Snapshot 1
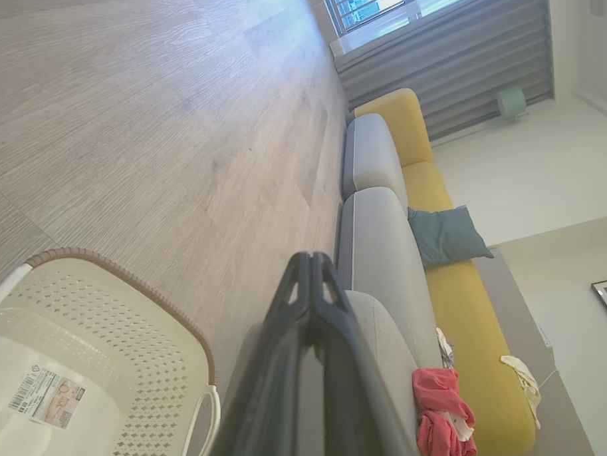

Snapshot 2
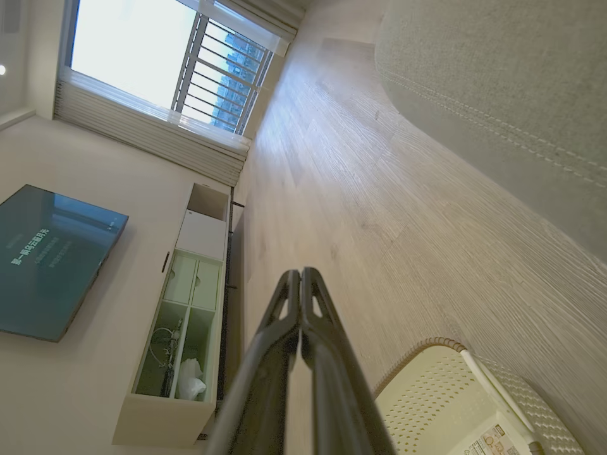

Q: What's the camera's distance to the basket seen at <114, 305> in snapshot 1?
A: Around 1.4 ft.
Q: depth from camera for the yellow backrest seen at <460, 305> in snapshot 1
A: Around 5.6 ft.
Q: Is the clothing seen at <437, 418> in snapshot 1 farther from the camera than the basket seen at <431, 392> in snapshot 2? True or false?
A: True.
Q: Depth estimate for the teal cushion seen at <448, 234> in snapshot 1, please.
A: Around 6.5 ft.
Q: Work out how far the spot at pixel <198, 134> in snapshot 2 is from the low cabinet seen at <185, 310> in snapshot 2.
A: Around 7.8 ft.
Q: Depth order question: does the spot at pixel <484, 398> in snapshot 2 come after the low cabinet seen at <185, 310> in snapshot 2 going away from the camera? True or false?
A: False.
